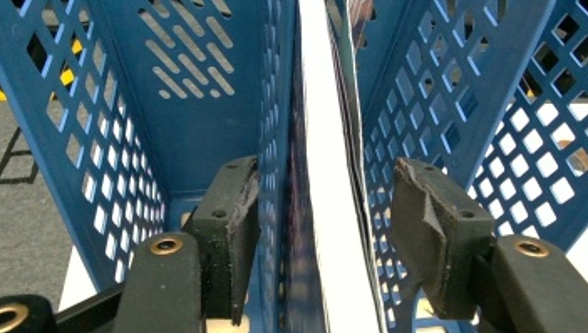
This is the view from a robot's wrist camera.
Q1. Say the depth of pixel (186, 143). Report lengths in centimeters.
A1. Depth: 28.1 cm.

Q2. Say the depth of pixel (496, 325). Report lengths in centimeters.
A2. Depth: 6.8 cm.

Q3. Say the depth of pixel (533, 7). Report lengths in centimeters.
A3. Depth: 12.1 cm.

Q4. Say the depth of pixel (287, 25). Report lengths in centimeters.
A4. Depth: 11.4 cm.

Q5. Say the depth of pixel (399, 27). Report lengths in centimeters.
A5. Depth: 21.6 cm.

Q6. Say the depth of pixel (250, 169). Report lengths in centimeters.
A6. Depth: 9.7 cm.

